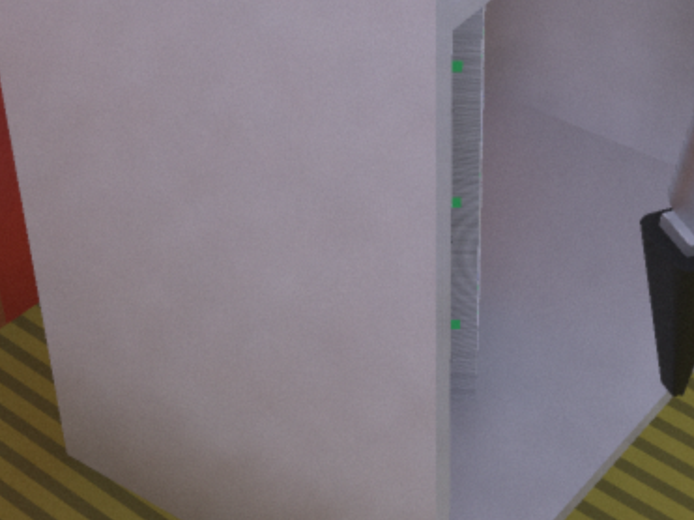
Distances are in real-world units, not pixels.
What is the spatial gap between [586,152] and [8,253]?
0.290 meters

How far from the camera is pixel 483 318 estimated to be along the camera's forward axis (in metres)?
0.877

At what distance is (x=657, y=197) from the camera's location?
36.99 inches

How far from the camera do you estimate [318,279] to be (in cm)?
65.2

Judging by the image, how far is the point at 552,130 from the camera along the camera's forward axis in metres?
0.983

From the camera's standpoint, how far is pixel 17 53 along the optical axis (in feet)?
2.263

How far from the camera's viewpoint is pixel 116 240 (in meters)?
0.716

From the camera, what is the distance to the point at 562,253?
91.0cm

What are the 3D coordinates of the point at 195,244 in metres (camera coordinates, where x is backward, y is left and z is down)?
(-0.686, 0.053, -0.006)

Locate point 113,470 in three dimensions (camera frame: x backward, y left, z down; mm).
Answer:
(-815, 98, 88)

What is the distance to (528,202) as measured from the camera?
0.939 metres

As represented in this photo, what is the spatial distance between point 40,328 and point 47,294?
0.420ft

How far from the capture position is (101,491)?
0.816 m

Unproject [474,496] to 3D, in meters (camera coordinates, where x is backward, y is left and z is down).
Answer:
(-0.796, -0.052, 0.097)
